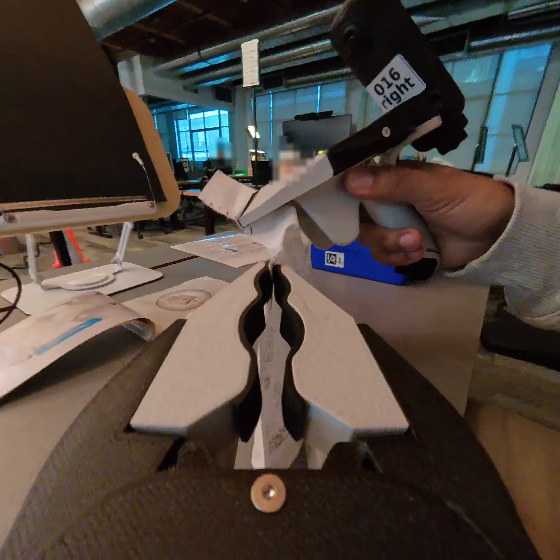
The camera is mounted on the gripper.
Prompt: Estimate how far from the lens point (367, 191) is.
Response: about 191 millimetres

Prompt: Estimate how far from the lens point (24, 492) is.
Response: about 183 millimetres

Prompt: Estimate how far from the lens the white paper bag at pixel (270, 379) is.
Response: about 153 millimetres

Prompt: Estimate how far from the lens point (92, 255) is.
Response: about 3241 millimetres

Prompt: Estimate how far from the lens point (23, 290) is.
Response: about 497 millimetres

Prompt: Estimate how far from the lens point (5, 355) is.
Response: about 300 millimetres

